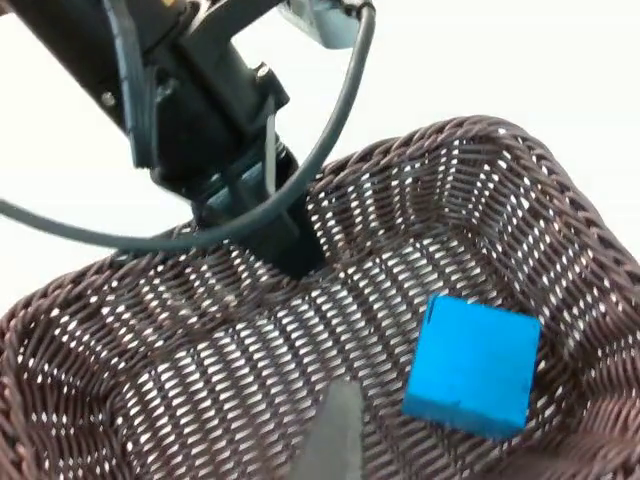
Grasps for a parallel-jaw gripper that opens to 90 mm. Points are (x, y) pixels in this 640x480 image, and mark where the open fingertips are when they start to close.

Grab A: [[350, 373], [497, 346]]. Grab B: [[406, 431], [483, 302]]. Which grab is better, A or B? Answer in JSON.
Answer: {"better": "B", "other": "finger_hits_object"}

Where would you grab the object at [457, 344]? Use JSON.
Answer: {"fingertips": [[394, 352], [541, 392]]}

